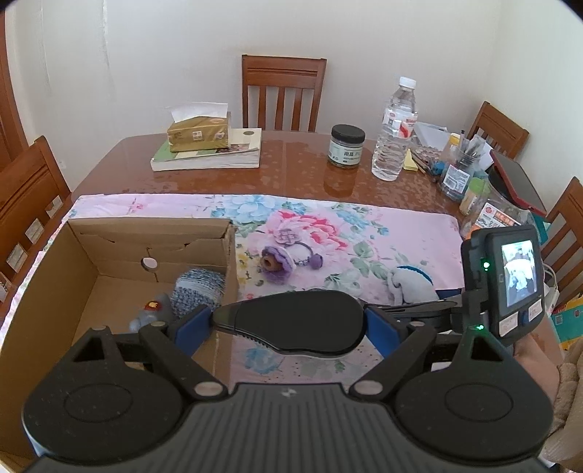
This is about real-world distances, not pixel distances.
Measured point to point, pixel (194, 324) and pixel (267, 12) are 131.2 cm apart.
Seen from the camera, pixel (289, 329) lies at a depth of 13.1 cm.
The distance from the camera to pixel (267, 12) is 87.2 cm.
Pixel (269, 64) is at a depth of 103.1 cm.
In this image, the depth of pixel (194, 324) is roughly 11.8 cm.
